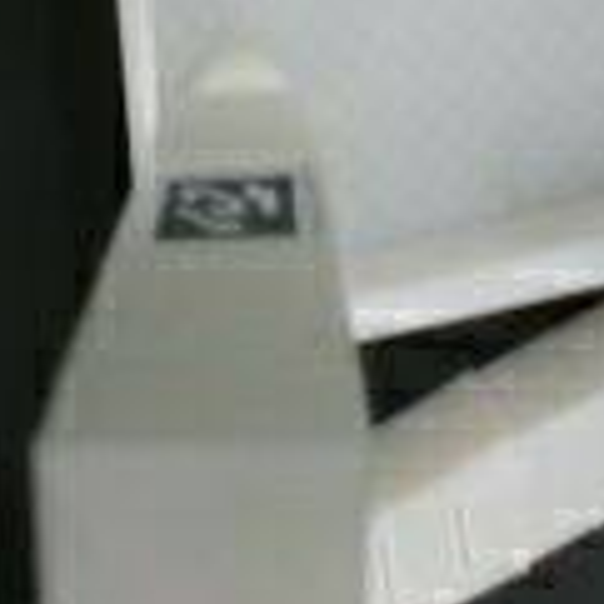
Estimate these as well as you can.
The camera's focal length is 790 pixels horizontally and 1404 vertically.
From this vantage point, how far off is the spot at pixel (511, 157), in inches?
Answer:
Looks like 8.8 inches.
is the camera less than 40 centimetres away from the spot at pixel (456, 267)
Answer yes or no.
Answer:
Yes.
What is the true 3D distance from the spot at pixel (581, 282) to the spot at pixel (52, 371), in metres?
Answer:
approx 0.140 metres
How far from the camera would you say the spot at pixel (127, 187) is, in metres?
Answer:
That's 0.210 metres.
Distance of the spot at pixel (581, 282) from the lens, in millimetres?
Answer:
207 millimetres, roughly.
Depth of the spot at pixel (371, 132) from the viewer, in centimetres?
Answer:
Depth: 21.6 centimetres.
